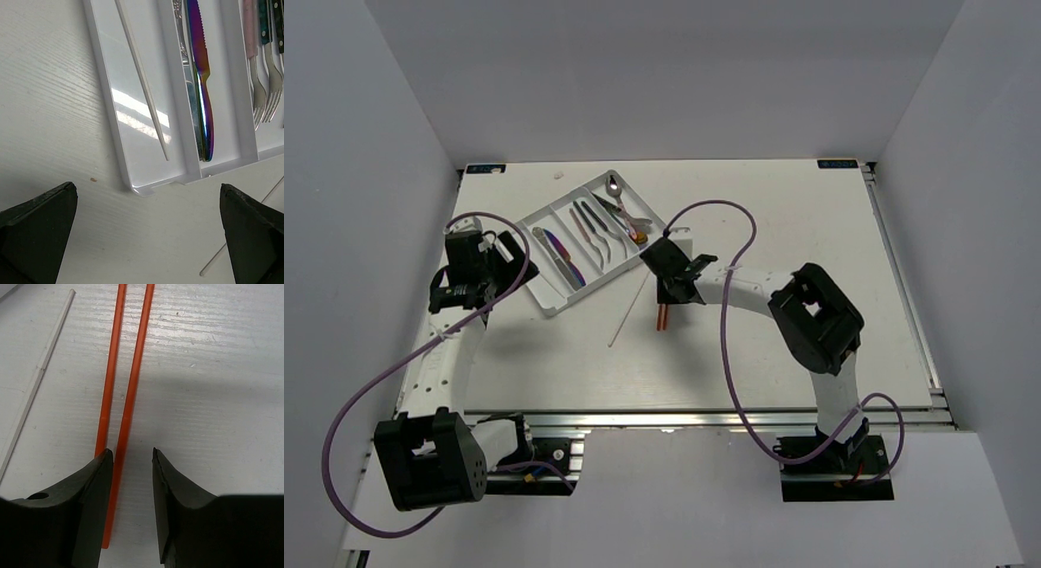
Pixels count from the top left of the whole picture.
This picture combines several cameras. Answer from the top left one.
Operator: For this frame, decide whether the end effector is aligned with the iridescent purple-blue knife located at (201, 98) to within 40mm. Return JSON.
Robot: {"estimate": false}
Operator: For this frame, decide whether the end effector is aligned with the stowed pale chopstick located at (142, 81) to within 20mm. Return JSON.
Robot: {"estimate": false}
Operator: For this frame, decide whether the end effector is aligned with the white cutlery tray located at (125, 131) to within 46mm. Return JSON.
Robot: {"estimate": false}
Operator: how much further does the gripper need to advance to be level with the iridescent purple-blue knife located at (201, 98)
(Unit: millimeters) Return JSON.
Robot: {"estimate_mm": 165}
